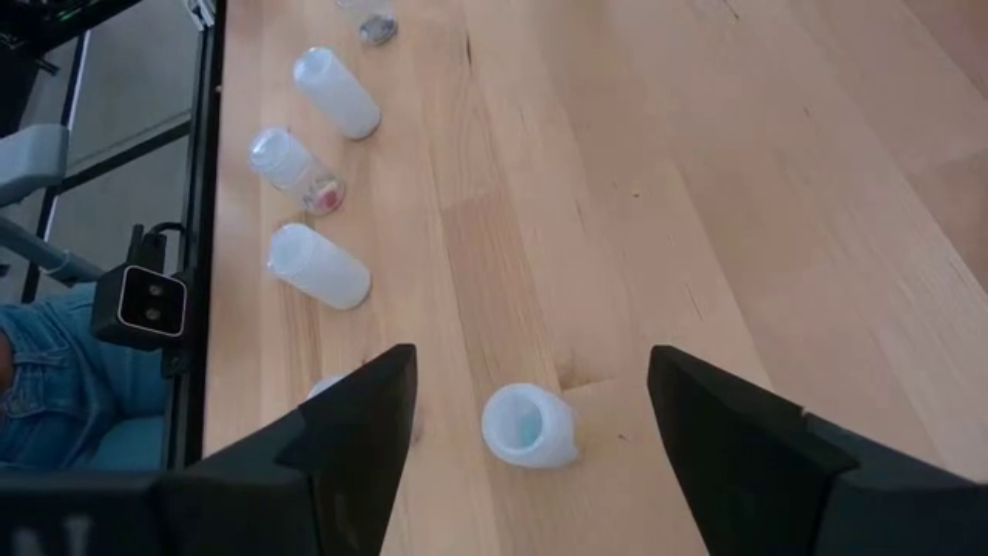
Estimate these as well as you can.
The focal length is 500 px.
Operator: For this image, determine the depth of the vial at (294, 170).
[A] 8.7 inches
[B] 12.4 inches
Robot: B
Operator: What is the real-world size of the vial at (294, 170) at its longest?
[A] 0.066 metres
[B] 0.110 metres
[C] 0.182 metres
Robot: A
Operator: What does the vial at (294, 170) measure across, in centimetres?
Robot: 2.9 centimetres
